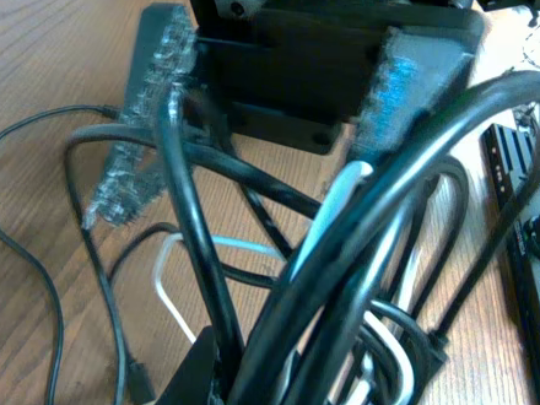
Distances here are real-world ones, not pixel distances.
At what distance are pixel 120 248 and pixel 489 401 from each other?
0.338 metres

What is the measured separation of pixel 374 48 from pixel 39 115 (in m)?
0.378

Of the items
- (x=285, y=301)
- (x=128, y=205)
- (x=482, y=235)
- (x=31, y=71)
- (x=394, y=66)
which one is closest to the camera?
(x=285, y=301)

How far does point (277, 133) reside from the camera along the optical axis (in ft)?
0.579

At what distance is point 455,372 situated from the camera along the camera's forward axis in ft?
1.152

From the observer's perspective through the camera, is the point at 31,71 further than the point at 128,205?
Yes

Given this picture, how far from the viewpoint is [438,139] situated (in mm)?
70

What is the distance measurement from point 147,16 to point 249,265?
9.84 inches

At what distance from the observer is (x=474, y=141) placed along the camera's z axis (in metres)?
0.564

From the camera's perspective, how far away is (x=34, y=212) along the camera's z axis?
12.96 inches

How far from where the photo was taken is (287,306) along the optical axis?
0.067m

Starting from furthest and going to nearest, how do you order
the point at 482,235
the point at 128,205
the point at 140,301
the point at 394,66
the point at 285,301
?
the point at 482,235, the point at 140,301, the point at 128,205, the point at 394,66, the point at 285,301

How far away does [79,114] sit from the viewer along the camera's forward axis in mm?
405

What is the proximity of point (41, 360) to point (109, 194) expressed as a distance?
20.9 centimetres

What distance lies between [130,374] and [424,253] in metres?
0.303

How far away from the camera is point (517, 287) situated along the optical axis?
0.420 metres

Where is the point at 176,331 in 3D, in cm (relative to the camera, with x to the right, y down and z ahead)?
(-7.3, 10.1, 30.5)

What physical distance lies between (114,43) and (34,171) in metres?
0.219

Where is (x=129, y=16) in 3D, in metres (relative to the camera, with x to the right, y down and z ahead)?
(-0.190, -0.251, 0.528)

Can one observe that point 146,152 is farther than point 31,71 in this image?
No

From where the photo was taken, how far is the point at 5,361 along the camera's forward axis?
0.853 feet

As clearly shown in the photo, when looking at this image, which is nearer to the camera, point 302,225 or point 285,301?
point 285,301

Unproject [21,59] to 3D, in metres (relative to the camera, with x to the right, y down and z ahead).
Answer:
(-0.280, -0.161, 0.430)
